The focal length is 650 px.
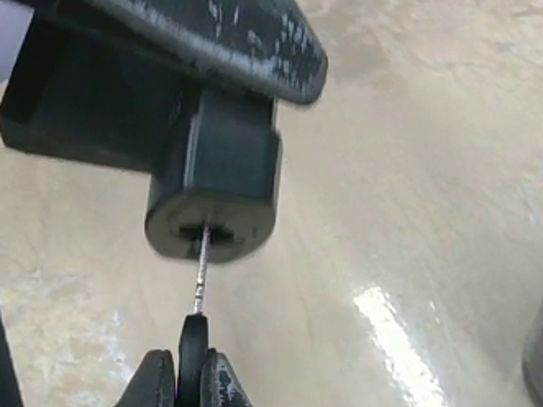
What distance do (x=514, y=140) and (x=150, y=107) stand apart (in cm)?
28.5

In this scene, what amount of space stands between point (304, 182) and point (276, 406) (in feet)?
0.478

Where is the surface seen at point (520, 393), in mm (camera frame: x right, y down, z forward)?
(126, 96, 333)

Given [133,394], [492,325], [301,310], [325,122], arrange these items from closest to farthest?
[133,394]
[492,325]
[301,310]
[325,122]

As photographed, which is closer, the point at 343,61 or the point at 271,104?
the point at 271,104

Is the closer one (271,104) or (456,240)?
(271,104)

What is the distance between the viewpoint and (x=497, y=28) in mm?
455

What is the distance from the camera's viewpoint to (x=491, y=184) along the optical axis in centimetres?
39.8

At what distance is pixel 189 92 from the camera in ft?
0.455

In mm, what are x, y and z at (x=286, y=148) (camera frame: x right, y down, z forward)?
(9, -36, 443)

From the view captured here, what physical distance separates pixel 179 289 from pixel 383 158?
0.500 ft

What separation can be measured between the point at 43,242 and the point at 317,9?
262 millimetres

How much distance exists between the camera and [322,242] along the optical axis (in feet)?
1.316

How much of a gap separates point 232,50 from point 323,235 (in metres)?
0.278

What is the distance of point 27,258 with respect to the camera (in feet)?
1.454

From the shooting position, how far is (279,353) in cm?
36.9

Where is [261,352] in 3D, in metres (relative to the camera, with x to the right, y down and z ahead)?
(-0.006, 0.086, 0.372)

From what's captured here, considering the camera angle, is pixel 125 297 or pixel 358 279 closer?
pixel 358 279

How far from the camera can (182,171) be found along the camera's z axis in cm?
13.3

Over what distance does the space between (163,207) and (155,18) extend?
3.9cm

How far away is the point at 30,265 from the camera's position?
44.0 centimetres

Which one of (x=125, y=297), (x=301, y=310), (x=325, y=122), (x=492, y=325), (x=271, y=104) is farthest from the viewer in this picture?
(x=325, y=122)

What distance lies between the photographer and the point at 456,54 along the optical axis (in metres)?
0.452
